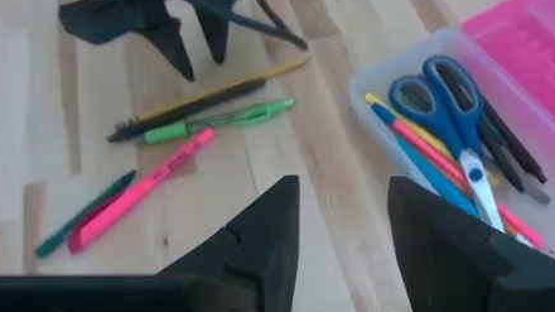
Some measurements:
1. To get to the pink pen at (101, 220), must the green pen at (259, 113) move right or left in the picture?
left
2. If you start at the pink pen at (101, 220) and move toward the green pen at (259, 113) in the picture, do you go down or up?
up
